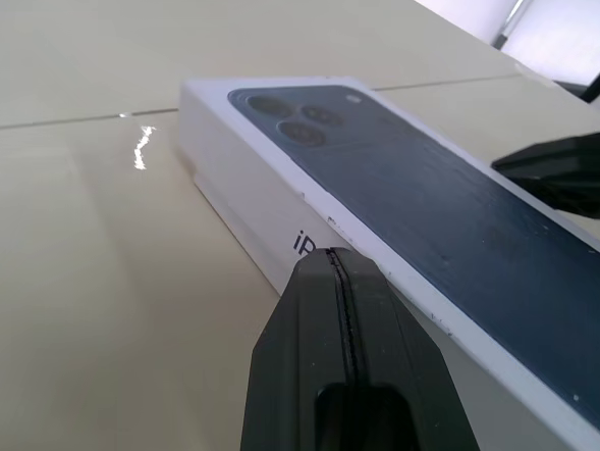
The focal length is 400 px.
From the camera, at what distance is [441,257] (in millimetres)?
105

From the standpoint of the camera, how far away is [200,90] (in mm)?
141

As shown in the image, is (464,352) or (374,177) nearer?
(464,352)

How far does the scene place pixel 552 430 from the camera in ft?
0.247

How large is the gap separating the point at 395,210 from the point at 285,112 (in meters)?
0.059

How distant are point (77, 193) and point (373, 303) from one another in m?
0.124

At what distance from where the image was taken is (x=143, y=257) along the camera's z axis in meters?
0.135

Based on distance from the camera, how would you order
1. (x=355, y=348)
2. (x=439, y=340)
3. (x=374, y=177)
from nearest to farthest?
1. (x=355, y=348)
2. (x=439, y=340)
3. (x=374, y=177)

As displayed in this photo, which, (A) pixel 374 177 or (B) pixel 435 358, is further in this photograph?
(A) pixel 374 177

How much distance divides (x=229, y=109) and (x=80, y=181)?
6.6 cm

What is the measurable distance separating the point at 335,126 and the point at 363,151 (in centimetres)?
1.8

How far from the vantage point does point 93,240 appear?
134 millimetres

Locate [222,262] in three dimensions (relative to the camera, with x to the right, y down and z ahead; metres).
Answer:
(-0.027, 0.013, 0.144)

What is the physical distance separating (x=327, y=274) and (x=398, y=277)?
0.078 feet

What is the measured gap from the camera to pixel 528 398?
0.256ft

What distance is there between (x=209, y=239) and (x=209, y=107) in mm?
47

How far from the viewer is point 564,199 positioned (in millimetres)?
171

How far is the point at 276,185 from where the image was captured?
11.6 centimetres

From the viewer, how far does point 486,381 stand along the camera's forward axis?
0.270 feet

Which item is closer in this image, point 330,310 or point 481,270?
point 330,310

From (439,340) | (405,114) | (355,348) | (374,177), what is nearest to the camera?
(355,348)

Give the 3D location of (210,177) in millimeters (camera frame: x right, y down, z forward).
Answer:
(-33, -18, 146)

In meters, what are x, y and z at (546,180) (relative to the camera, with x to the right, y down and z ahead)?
(0.103, -0.019, 0.169)
